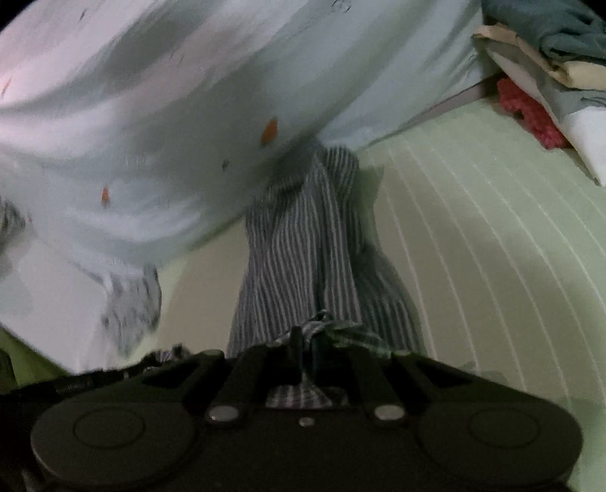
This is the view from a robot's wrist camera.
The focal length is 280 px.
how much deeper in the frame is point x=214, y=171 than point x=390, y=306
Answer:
23.1 centimetres
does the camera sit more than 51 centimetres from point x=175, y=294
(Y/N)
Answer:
Y
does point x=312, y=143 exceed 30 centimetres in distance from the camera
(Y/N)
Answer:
Y
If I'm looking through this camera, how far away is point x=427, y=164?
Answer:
42.8 centimetres
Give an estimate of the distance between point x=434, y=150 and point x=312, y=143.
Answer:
24.4 centimetres
